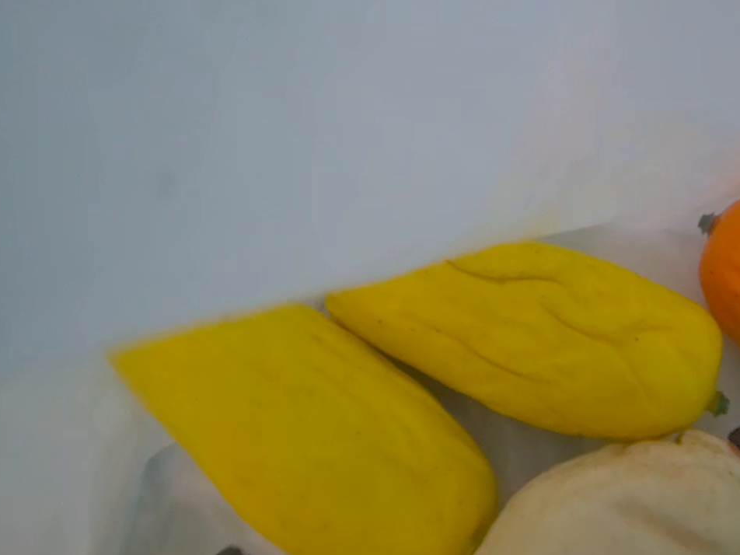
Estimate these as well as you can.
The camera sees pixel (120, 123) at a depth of 287 mm.
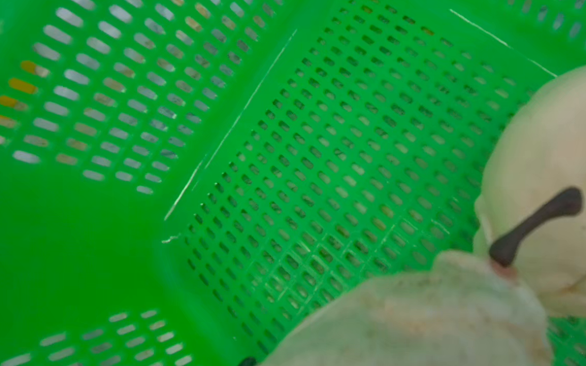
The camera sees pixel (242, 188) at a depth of 194 mm.
